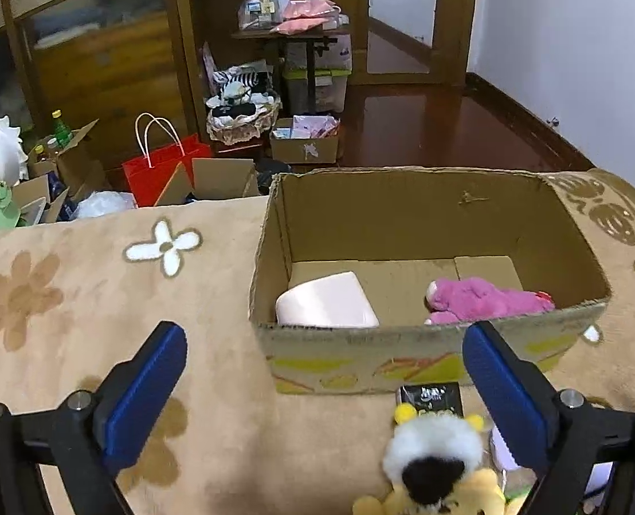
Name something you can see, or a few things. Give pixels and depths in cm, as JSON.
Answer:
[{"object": "tan flowered blanket", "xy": [61, 311], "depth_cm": 31.7}, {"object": "pink plush toy", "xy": [488, 302], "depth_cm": 26.2}, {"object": "open cardboard box", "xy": [422, 351], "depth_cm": 20.5}, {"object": "basket", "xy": [242, 116], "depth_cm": 112.8}, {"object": "red paper bag", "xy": [164, 173], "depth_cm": 78.7}, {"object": "yellow bear plush", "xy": [436, 511], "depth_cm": 16.5}]

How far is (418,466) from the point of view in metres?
0.177

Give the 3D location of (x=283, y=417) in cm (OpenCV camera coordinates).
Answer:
(-2.6, 12.4, 25.4)

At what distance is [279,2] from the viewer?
3.154 feet

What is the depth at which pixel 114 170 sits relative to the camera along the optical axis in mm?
1243

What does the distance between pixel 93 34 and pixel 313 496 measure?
4.898ft

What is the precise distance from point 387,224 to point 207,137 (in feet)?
3.639

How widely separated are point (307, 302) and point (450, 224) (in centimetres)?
16.8

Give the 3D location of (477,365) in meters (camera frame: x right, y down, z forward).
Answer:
(0.050, 0.035, 0.100)

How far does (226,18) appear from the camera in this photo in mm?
1124

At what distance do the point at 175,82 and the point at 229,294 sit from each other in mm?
1140

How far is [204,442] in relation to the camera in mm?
238

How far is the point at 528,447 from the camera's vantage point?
0.210 ft

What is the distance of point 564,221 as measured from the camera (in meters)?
0.242

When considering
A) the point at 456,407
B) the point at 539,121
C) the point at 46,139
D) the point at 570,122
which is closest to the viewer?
the point at 456,407

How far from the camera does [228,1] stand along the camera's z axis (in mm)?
1073

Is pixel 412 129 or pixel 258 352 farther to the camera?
pixel 412 129

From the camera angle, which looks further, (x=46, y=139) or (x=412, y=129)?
(x=412, y=129)
